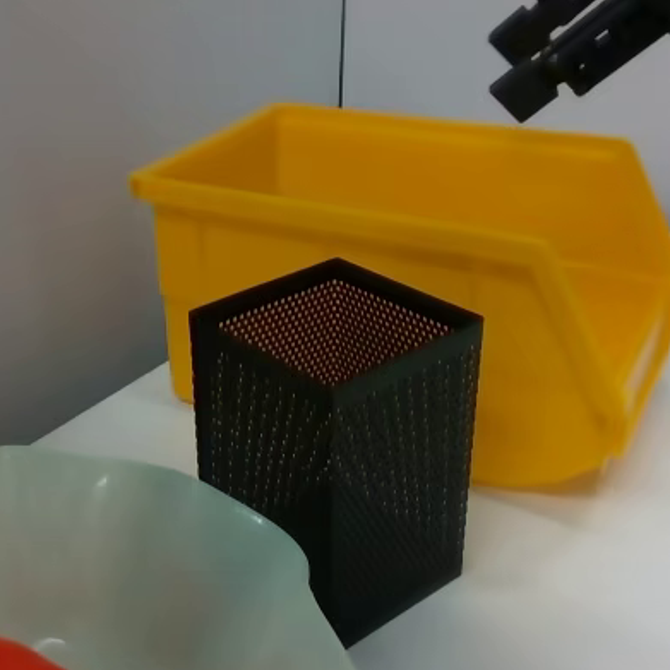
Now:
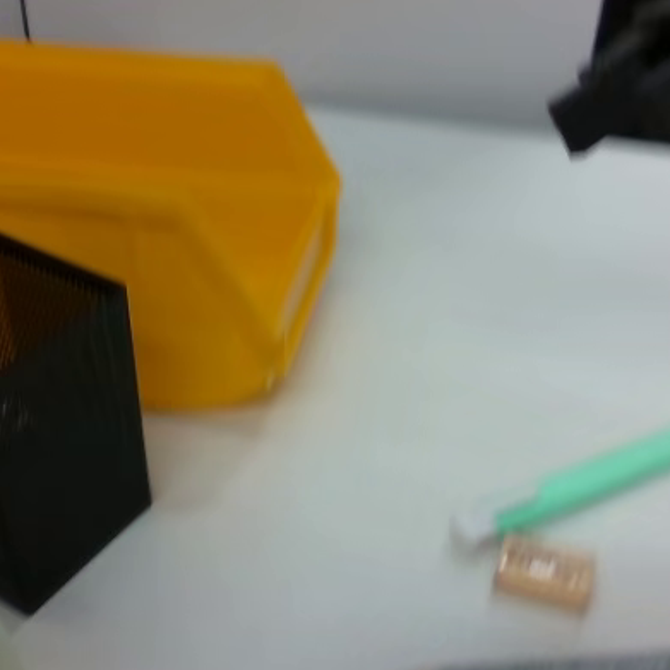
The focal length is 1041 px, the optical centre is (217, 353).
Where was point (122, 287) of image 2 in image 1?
[479, 317]
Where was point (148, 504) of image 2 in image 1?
[458, 573]
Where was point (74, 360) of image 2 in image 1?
[427, 385]
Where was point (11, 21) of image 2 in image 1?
hidden
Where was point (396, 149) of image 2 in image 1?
out of view
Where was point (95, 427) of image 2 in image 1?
[430, 466]
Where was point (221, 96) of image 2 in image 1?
[568, 175]
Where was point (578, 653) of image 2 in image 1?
out of view
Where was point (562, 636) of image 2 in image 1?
out of view
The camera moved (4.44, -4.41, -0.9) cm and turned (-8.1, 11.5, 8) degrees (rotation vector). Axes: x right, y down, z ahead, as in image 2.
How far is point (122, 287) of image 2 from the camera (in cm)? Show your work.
In image 1: (479, 317)
Lens distortion: small
Corrected for the turn = (479, 317) rotated by (8.1, -11.5, -8) degrees = (250, 150)
Parallax in y = 150 - 287 = -137 px
Pixels from centre = 150 - 353 = -203 px
Depth = (focal length · move down - pixels from centre · move ahead) / parallax = (1041 · (-4.41) - (-203) · (-0.9)) / (-137) = (-4590.81 - 182.7) / (-137) = -4773.51 / (-137) = 34.8 cm
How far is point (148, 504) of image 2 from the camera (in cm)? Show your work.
In image 1: (458, 573)
Lens distortion: small
Corrected for the turn = (458, 573) rotated by (8.1, -11.5, -8) degrees = (260, 399)
Parallax in x = 260 - 148 = 112 px
Pixels from centre = 260 - 217 = 43 px
Depth = (focal length · move right - pixels from centre · move ahead) / parallax = (1041 · 4.44 - 43 · (-0.9)) / 112 = (4622.04 - (-38.7)) / 112 = 4660.74 / 112 = 41.6 cm
